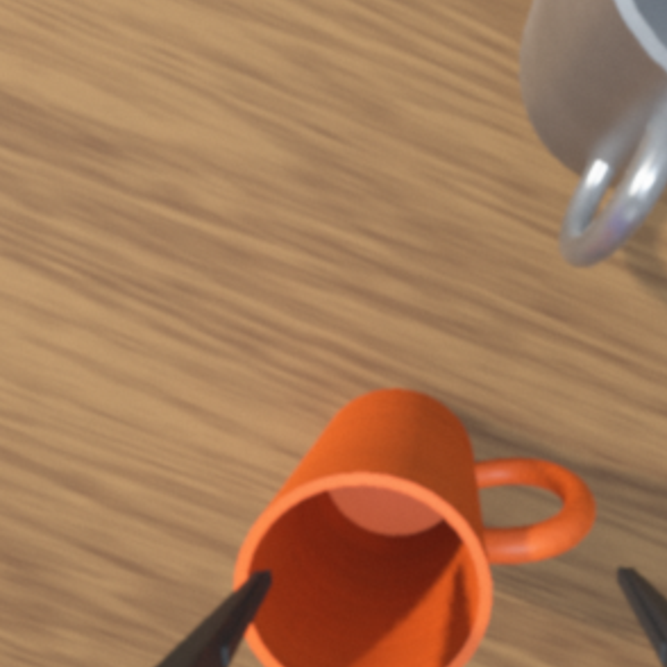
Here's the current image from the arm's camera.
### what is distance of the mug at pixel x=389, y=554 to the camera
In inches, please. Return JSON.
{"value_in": 8.6}

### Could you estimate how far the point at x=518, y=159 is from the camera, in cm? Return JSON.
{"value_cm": 20.9}

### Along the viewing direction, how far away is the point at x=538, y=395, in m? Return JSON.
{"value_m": 0.218}

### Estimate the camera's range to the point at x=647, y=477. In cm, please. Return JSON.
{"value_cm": 21.2}

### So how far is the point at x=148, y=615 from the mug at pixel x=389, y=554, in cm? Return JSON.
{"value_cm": 11.8}

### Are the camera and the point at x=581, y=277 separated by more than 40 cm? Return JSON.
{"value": false}

